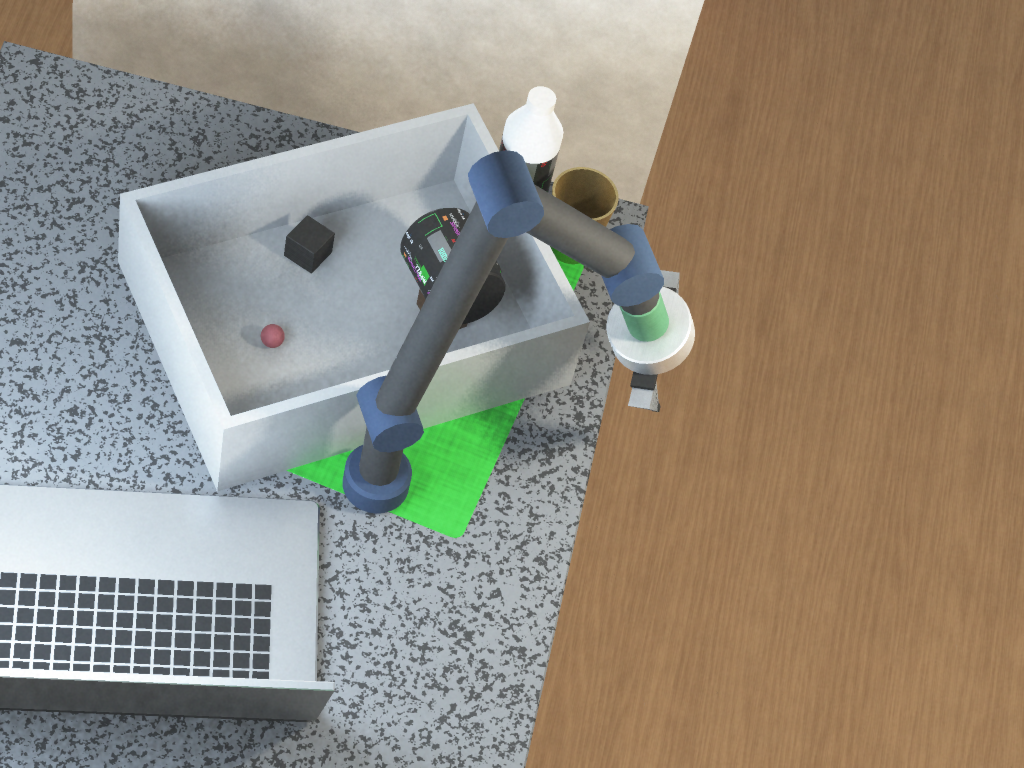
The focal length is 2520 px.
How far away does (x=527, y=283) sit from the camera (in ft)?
8.817

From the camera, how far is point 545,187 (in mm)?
2756

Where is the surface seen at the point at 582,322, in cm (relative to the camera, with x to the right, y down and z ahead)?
(7.2, -6.3, 258.6)

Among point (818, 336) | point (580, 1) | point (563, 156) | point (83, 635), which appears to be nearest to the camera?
point (83, 635)

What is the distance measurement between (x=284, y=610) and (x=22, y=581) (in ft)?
0.839

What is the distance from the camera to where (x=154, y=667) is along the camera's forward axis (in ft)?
7.948

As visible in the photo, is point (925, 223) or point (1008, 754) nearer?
point (1008, 754)

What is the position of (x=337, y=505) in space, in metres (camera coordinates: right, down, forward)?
(-0.178, 0.124, 2.565)

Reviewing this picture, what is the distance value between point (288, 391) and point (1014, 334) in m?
1.414

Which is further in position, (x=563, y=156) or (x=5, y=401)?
(x=563, y=156)

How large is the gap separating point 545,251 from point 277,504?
1.265 ft

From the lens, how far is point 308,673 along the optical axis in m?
2.444

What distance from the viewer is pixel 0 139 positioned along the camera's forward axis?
275.0cm

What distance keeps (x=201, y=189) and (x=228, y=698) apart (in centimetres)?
59.8

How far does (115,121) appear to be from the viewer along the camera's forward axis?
2787 mm

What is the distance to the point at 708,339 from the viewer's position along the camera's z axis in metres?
3.573

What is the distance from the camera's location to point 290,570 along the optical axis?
2503 mm
